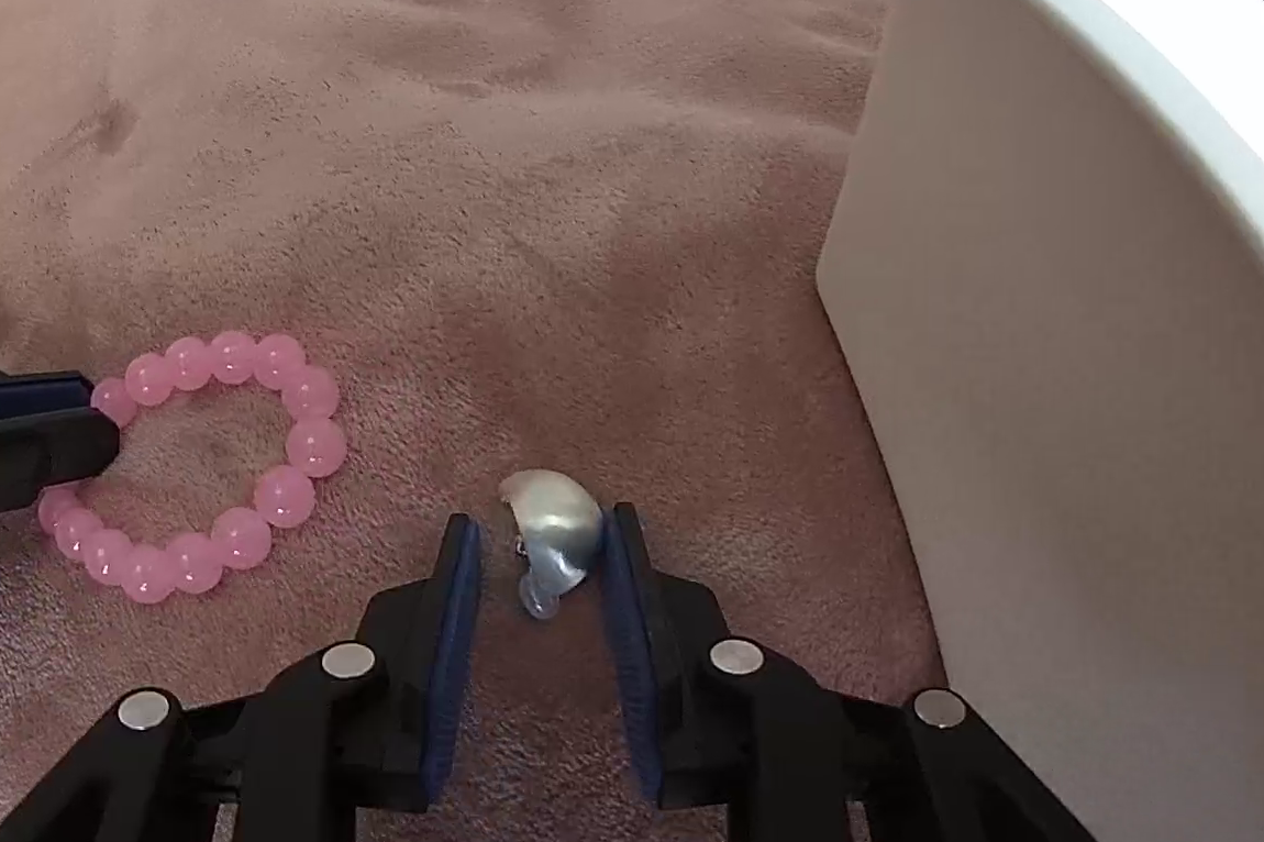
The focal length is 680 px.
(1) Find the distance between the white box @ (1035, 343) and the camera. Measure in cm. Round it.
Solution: 7 centimeters
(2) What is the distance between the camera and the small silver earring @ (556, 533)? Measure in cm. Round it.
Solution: 11 centimeters
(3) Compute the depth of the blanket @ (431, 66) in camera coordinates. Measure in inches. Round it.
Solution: 8 inches
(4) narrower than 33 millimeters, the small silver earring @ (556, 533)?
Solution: yes
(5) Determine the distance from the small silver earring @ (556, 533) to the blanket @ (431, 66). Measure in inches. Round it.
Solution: 6 inches
